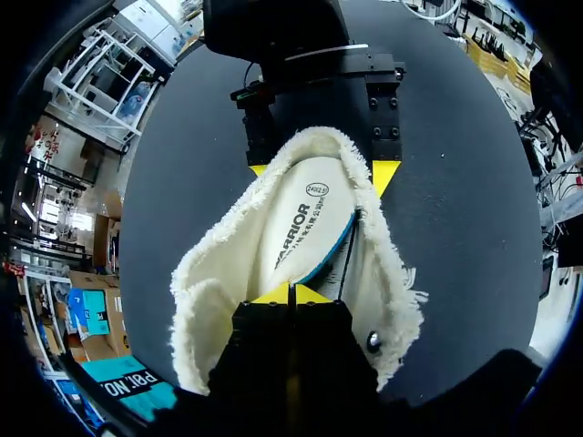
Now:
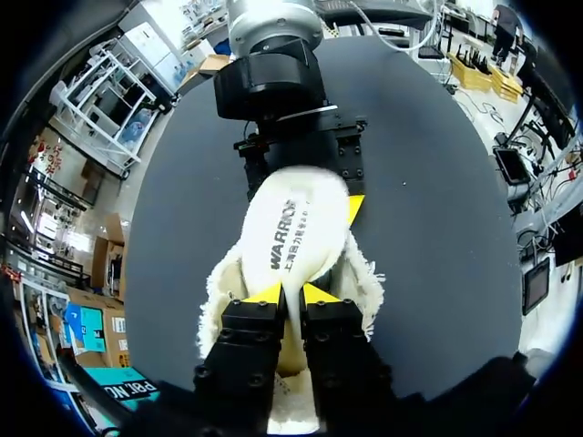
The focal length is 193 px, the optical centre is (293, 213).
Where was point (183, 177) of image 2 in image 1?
[177, 143]
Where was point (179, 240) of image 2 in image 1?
[173, 216]
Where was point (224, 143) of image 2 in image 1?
[224, 102]
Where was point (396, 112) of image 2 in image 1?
[426, 76]
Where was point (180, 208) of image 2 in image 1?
[174, 178]
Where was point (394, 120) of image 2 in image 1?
[425, 84]
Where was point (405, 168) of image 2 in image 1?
[442, 138]
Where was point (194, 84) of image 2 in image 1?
[193, 49]
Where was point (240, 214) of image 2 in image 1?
[242, 183]
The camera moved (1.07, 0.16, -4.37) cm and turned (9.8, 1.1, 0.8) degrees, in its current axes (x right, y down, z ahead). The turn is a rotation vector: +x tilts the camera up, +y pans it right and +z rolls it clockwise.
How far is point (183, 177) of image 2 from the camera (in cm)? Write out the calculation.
Same point in image 1: (177, 143)
Lens distortion: too large to triangulate
Depth by eye: about 30.8 cm
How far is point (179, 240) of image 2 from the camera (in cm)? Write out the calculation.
Same point in image 1: (173, 216)
Lens distortion: too large to triangulate
Depth by eye: about 25.7 cm
